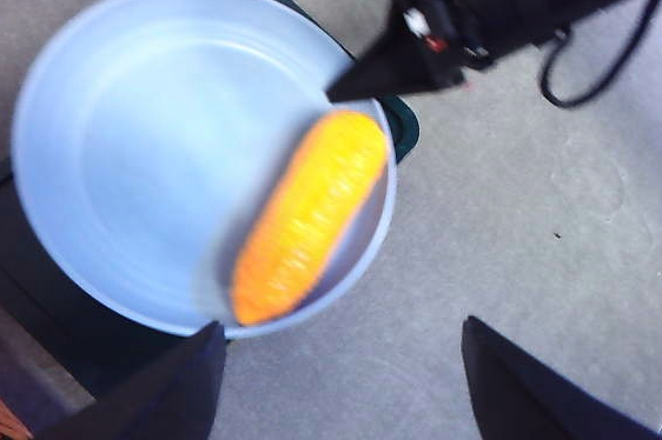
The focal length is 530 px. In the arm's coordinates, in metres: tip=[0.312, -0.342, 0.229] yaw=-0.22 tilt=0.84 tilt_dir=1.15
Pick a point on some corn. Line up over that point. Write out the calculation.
Corn: at (308, 218)
Where the gripper would land: (272, 417)
Error right in the picture ≈ 0.006 m
Error up in the picture ≈ 0.087 m
Picture right, in the arm's axes = (cos(yaw), sin(yaw)) = (cos(-0.22), sin(-0.22)) = (0.976, -0.218)
Picture up, in the arm's axes = (-sin(yaw), cos(yaw)) = (0.218, 0.976)
Move = error right × picture right + error up × picture up = 0.006 × (0.976, -0.218) + 0.087 × (0.218, 0.976) = (0.025, 0.084) m
New position = tip + move = (0.312, -0.342) + (0.025, 0.084) = (0.337, -0.258) m
Distance to move = √(0.025² + 0.084²) = 0.088 m
Lined up before moving (within 0.02 m)? 0.088 ≥ 0.02, so no
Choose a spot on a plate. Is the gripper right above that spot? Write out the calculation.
Plate: at (138, 158)
Where the gripper would land: (272, 417)
Error right in the picture ≈ -0.085 m
Error up in the picture ≈ 0.128 m
Picture right, in the arm's axes = (cos(yaw), sin(yaw)) = (cos(-0.22), sin(-0.22)) = (0.976, -0.218)
Picture up, in the arm's axes = (-sin(yaw), cos(yaw)) = (0.218, 0.976)
Move = error right × picture right + error up × picture up = -0.085 × (0.976, -0.218) + 0.128 × (0.218, 0.976) = (-0.055, 0.143) m
New position = tip + move = (0.312, -0.342) + (-0.055, 0.143) = (0.257, -0.199) m
Distance to move = √((-0.055)² + 0.143²) = 0.153 m
Lined up (within 0.02 m)? 0.153 ≥ 0.02, so no
